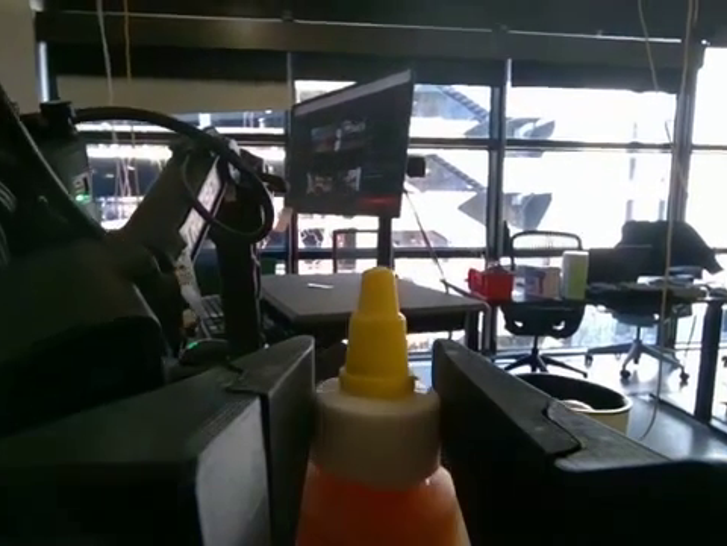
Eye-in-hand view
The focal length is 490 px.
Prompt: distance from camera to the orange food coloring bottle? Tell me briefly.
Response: I'd estimate 8.7 cm.

